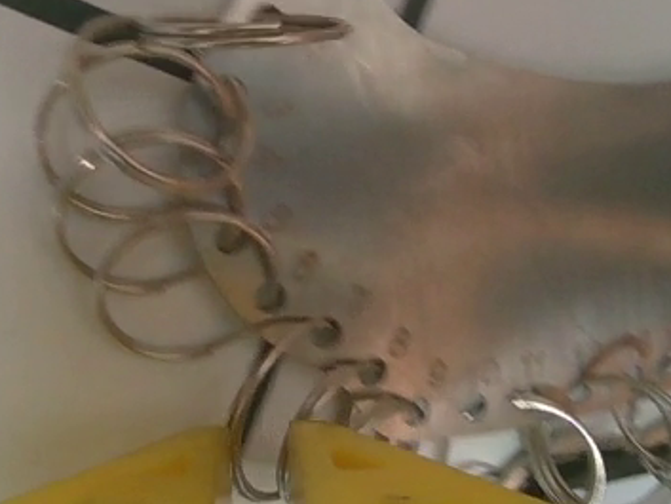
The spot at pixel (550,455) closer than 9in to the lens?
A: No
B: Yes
B
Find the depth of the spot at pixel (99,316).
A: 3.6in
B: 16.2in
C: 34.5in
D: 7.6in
A
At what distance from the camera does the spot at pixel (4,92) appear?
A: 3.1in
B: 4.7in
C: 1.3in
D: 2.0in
A
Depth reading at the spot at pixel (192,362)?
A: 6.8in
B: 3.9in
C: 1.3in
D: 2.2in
B
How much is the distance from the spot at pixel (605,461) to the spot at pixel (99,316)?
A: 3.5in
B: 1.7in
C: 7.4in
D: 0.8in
A
